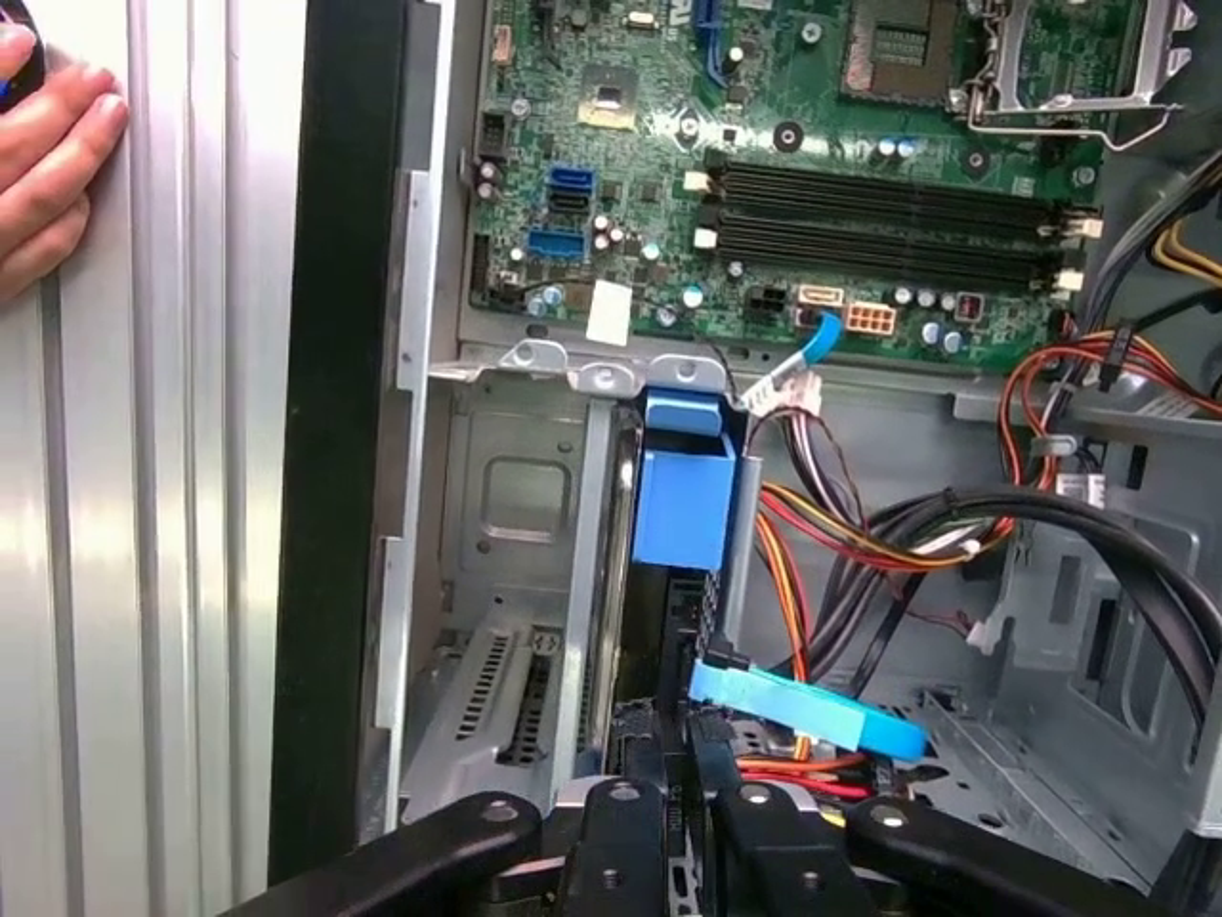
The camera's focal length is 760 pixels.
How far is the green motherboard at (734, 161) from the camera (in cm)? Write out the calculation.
Physical span: about 24.9 cm
Edges: (477, 136), (1093, 197)
Span in the image = sqrt((1093 - 477)^2 + (197 - 136)^2) = 619 px
Distance from the camera = focal length * physical span / span in the image = 760 * 24.9 / 619 = 30.6 cm
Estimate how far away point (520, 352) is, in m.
0.171
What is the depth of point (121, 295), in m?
0.324
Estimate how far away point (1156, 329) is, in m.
0.322
